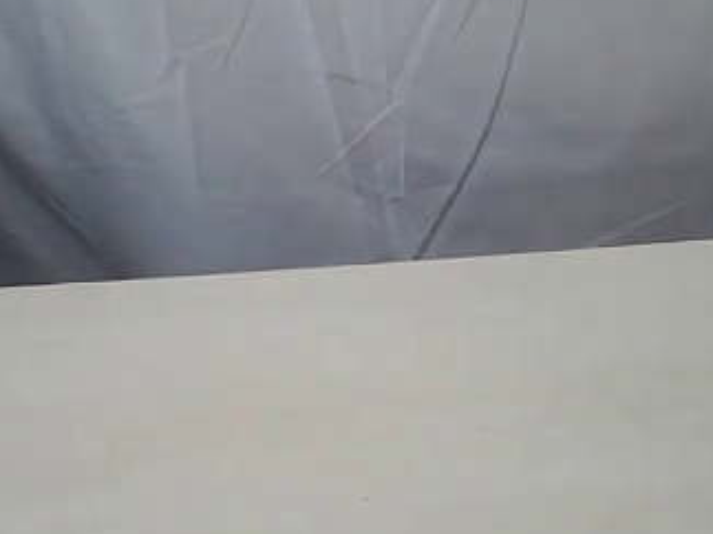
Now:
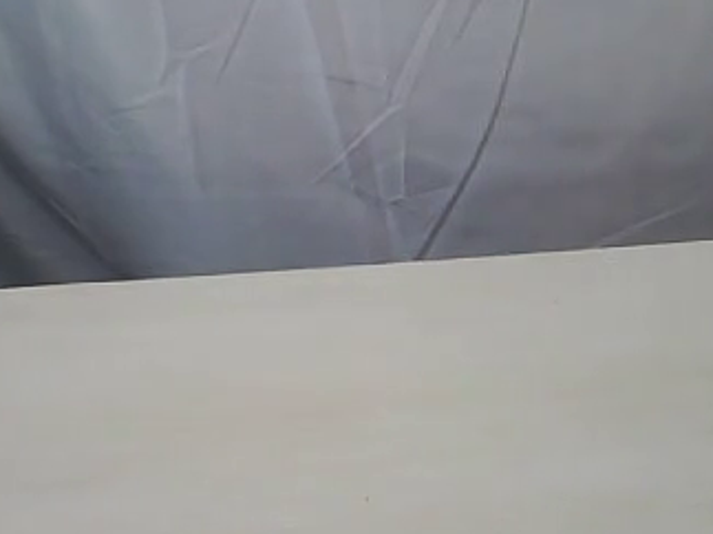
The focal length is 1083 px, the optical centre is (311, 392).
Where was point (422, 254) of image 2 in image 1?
[422, 252]
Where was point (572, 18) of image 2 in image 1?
[572, 16]
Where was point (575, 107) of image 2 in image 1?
[574, 104]
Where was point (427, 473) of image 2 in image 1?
[427, 472]
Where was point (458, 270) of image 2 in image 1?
[458, 268]
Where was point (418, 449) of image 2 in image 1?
[418, 448]
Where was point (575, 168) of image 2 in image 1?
[574, 166]
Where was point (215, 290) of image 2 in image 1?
[215, 289]
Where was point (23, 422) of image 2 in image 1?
[23, 422]
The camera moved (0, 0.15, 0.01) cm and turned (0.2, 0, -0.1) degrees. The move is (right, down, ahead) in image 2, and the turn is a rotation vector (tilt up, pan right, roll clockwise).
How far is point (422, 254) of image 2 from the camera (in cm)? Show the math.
Match in image 1: (422, 252)
Lens distortion: small
Corrected for the turn = (422, 252) rotated by (-0.2, 0, 0.1) degrees = (422, 256)
Disparity in y = 256 - 254 = 2 px, too small to triangulate
Estimated depth ≈ 87.9 cm
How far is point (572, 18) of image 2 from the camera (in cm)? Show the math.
Match in image 1: (572, 16)
Lens distortion: small
Corrected for the turn = (572, 16) rotated by (-0.2, 0, 0.1) degrees = (572, 21)
Disparity in y = 21 - 18 = 3 px, too small to triangulate
Estimated depth ≈ 78.4 cm
